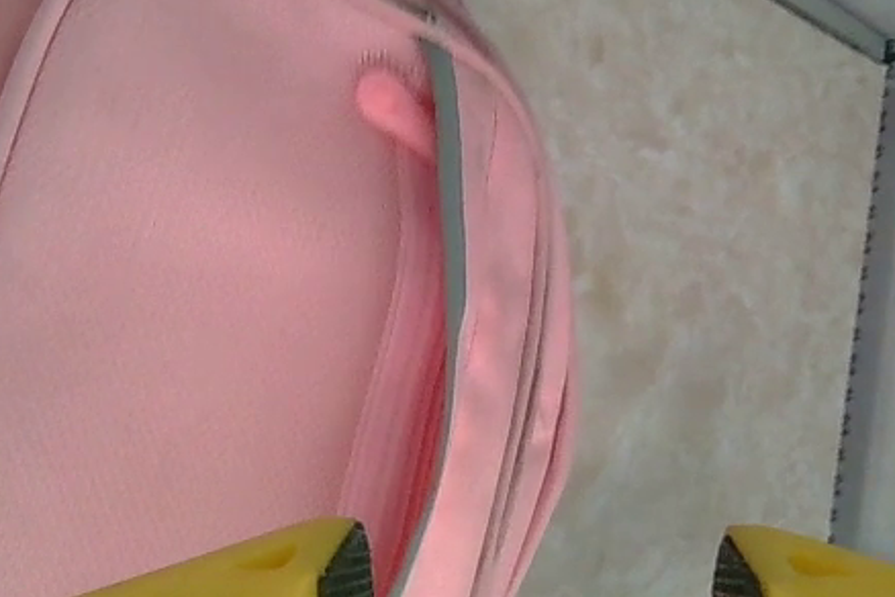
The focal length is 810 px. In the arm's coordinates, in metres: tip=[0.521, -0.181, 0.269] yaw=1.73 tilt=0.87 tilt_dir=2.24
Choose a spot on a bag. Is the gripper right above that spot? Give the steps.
Bag: at (203, 283)
Where the gripper would land: (116, 379)
Offset right in the image ≈ 0.022 m
Offset up in the image ≈ 0.022 m
Image right, in the arm's axes = (cos(yaw), sin(yaw)) = (cos(1.73), sin(1.73)) = (-0.159, 0.987)
Image up, in the arm's axes = (-sin(yaw), cos(yaw)) = (-0.987, -0.159)
Move = offset right × image right + offset up × image up = 0.022 × (-0.159, 0.987) + 0.022 × (-0.987, -0.159) = (-0.025, 0.018) m
Target = tip + move = (0.521, -0.181) + (-0.025, 0.018) = (0.496, -0.163) m
Distance to move = √((-0.025)² + 0.018²) = 0.031 m
Lined up (within 0.02 m)? 0.031 ≥ 0.02, so no
